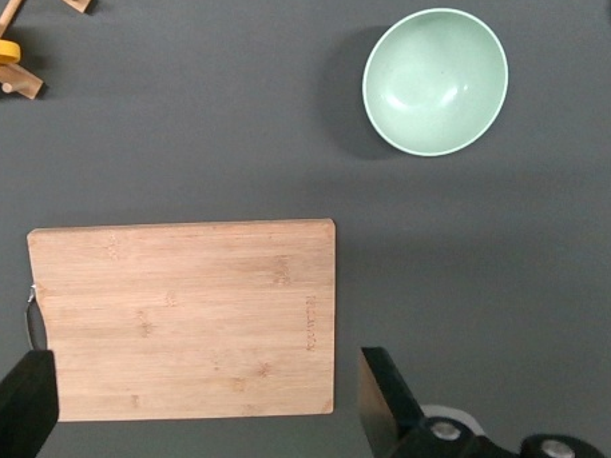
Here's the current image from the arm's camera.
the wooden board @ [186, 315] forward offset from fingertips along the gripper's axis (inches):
16
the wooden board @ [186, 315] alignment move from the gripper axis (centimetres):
left by 5 and down by 12
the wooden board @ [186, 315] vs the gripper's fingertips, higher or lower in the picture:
higher
